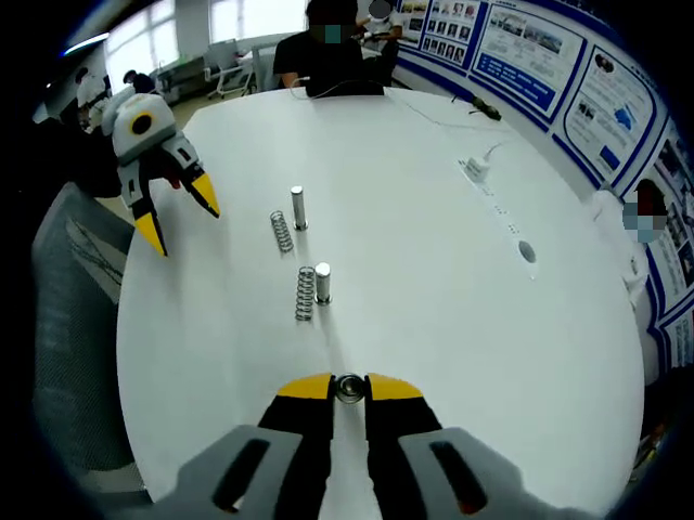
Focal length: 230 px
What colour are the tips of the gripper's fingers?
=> Yellow
If I'm looking through this camera, how far away is the point at [158, 261], in millimetres? Answer in JSON.
=> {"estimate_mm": 214}
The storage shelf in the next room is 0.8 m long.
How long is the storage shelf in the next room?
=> 0.8 m
Which is the closer of the two, the point at [449, 294] or the point at [202, 185]? Answer in JSON.
=> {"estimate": "point at [202, 185]"}
Please verify whether the lens is less than 200 millimetres from the spot seen at [349, 388]. Answer in JSON.
=> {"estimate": true}
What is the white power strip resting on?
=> The power strip is on the white table.
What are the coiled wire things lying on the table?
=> Metal springs
